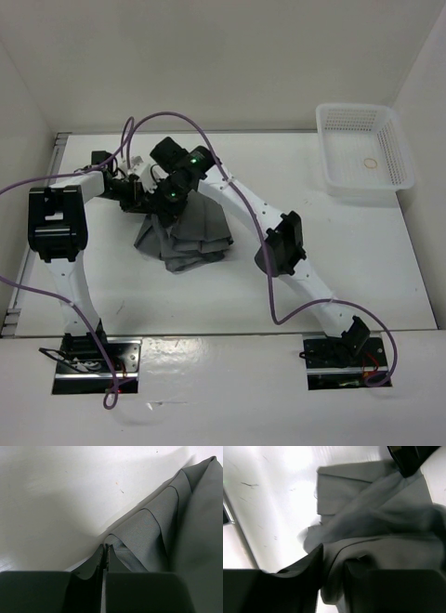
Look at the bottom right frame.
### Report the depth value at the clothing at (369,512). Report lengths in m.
~0.23 m

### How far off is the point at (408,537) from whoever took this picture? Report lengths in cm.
~21 cm

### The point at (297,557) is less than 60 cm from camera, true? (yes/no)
yes

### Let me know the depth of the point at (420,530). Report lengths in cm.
~22 cm

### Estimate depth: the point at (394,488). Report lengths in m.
~0.21 m

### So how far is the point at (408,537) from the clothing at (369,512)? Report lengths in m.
~0.07 m

